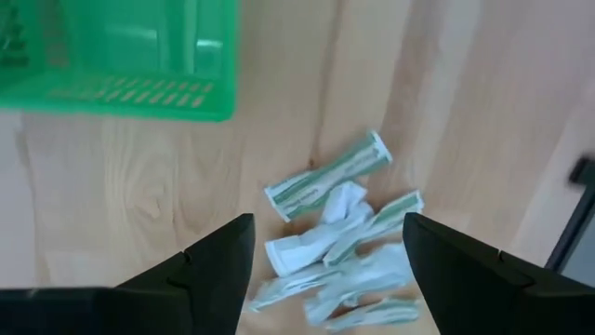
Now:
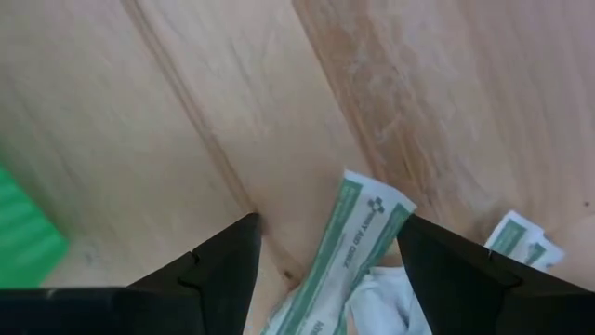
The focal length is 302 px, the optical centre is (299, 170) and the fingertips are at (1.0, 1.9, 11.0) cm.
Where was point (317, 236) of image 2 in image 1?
[337, 152]
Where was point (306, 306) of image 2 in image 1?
[313, 180]
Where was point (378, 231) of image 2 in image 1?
[367, 163]
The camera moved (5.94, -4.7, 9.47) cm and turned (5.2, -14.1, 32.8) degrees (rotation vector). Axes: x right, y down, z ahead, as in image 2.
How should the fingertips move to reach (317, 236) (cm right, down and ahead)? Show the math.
In image 1: (337, 152)
Lens distortion: small
With the camera's turn undone = (337, 152) rotated by (-5.2, 14.1, -32.8) degrees = (403, 138)
Shift in y = 138 − 236 = -98 px
Pixels from centre = 138 − 170 = -32 px
Depth = (focal length × move down − pixels from centre × move ahead) ÷ shift = (302 × (-4.7) − (-32) × 9.47) ÷ (-98) = (-1419.4 − (-303.04)) ÷ (-98) = -1116.36 ÷ (-98) = 11.4 cm
Right of the camera = (x − centre x) × depth ÷ focal length = (317 − 299) × 11.4 ÷ 302 = 0.7 cm
Down from the camera = (y − centre y) × depth ÷ focal length = (236 − 170) × 11.4 ÷ 302 = 2.5 cm
Offset = (right, down, depth) − fingertips = (0.7, 2.5, 11.4) − (1.0, 1.9, 11.0) = (-0.3, 0.6, 0.4) cm
Between the fingers? yes
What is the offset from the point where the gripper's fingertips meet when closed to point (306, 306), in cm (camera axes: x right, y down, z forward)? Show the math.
In image 1: (313, 180)
Lens distortion: small
With the camera's turn undone = (313, 180) rotated by (-5.2, 14.1, -32.8) degrees = (397, 176)
Shift in y = 176 − 306 = -130 px
Pixels from centre = 176 − 170 = 6 px
Depth = (focal length × move down − pixels from centre × move ahead) ÷ shift = (302 × (-4.7) − 6 × 9.47) ÷ (-130) = (-1419.4 − 56.82) ÷ (-130) = -1476.22 ÷ (-130) = 11.4 cm
Right of the camera = (x − centre x) × depth ÷ focal length = (306 − 299) × 11.4 ÷ 302 = 0.3 cm
Down from the camera = (y − centre y) × depth ÷ focal length = (306 − 170) × 11.4 ÷ 302 = 5.1 cm
Offset = (right, down, depth) − fingertips = (0.3, 5.1, 11.4) − (1.0, 1.9, 11.0) = (-0.7, 3.2, 0.4) cm
Between the fingers? no
